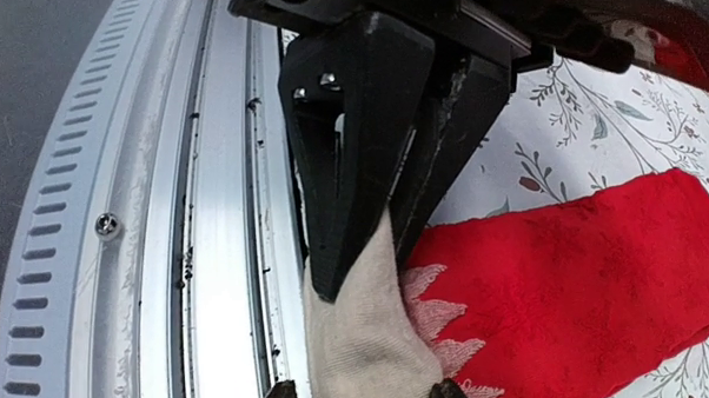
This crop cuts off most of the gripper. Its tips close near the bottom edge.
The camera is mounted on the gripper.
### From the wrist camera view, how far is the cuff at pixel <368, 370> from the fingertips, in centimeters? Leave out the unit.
1

